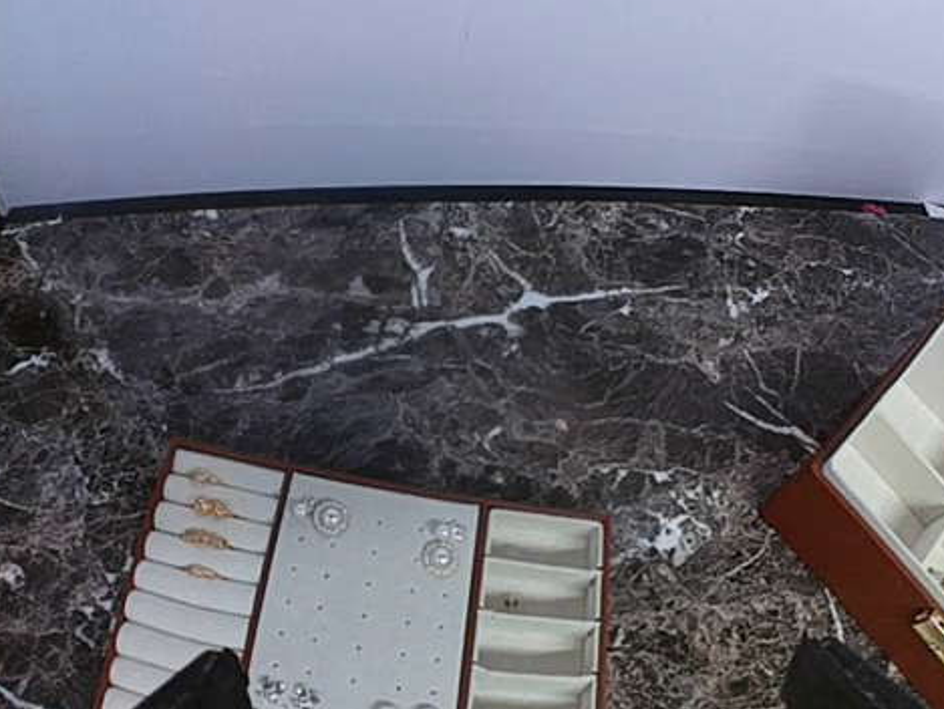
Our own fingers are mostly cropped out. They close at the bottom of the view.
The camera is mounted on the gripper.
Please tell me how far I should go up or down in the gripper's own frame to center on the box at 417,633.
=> It's 0.140 m down in the gripper's frame.
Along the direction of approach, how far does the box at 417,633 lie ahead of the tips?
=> The box at 417,633: 0.131 m.
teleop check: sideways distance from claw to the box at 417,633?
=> For the box at 417,633: 0.040 m left.
